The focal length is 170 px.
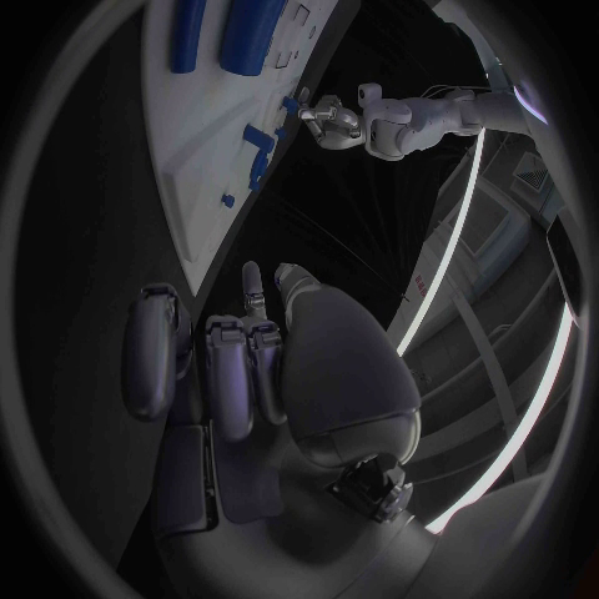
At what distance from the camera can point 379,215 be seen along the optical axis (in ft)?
2.807

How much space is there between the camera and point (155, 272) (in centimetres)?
12.8

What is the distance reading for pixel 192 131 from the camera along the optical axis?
9.0cm

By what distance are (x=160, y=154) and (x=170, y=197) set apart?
0.028 metres

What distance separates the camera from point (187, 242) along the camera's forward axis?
0.138 metres

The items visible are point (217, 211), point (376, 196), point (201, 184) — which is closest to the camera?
point (201, 184)

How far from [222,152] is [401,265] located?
1.236 meters

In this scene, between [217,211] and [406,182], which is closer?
[217,211]

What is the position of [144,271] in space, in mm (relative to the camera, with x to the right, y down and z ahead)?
(-128, -19, 110)

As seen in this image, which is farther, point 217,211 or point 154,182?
point 217,211

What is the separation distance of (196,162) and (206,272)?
0.713 feet

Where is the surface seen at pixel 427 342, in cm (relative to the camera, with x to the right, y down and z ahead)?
(202.2, 53.0, 206.1)

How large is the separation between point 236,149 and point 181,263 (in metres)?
0.123

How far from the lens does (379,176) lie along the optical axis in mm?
775

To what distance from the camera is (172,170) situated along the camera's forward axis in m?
0.083

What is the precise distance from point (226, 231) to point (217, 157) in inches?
7.55

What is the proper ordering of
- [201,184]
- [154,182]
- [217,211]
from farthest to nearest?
[217,211]
[201,184]
[154,182]

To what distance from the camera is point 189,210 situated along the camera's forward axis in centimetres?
11.7

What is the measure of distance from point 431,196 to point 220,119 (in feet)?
4.735

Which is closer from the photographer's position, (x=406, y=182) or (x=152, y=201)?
(x=152, y=201)

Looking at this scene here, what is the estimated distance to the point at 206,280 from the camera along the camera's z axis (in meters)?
0.309

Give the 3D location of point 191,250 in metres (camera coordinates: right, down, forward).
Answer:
(-0.105, -0.040, 0.152)

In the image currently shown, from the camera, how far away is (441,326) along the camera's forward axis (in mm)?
1886
